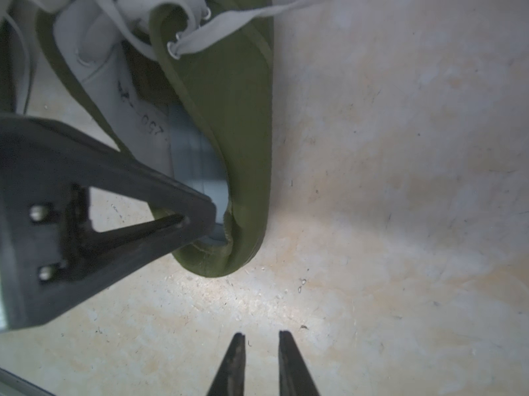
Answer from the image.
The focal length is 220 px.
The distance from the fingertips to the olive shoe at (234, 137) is 10.4 cm.
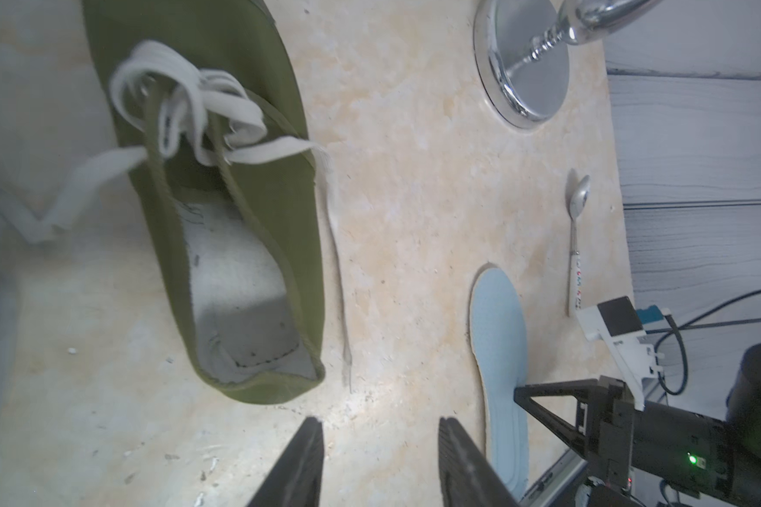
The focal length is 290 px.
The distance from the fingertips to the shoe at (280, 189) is 12.3 cm.
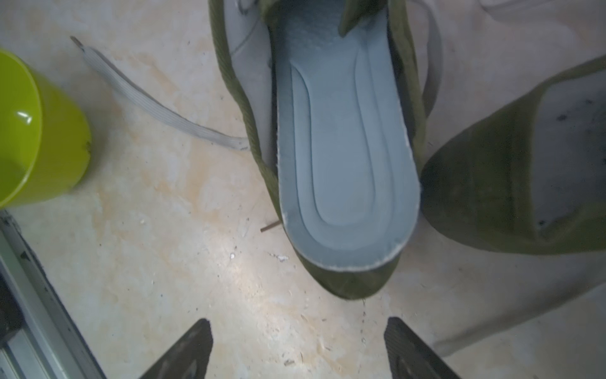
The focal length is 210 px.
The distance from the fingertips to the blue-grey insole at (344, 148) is 7.5 cm.
